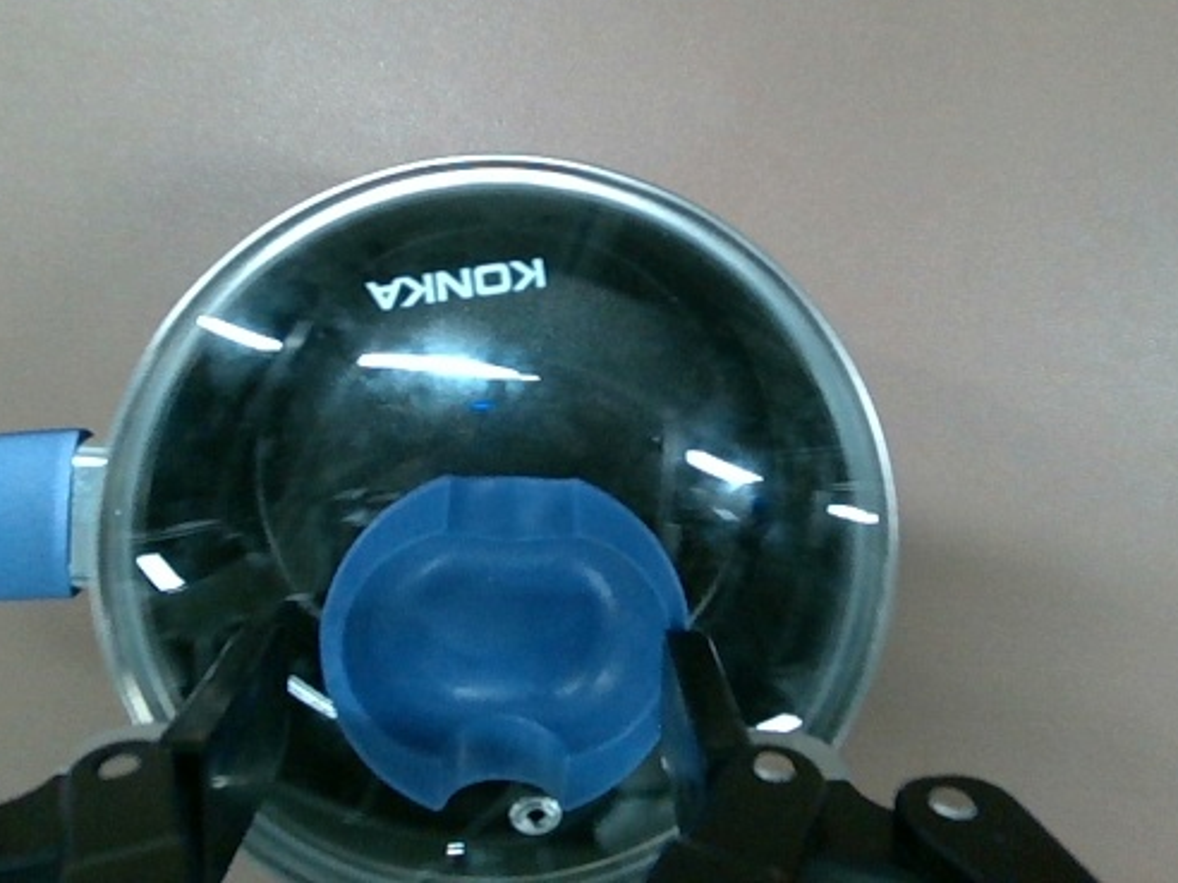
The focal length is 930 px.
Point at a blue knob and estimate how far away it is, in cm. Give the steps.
Pixel: (504, 635)
Edges: (319, 643), (664, 643)
Size in pixels = 664 - 319 = 345 px
Real size ~ 5.5 cm
Distance from the camera = focal length * real size / size in pixels = 930 * 5.5 / 345 = 14.8 cm
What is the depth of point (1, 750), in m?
0.286
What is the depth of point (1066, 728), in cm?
29.8
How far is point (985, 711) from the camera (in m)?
0.296
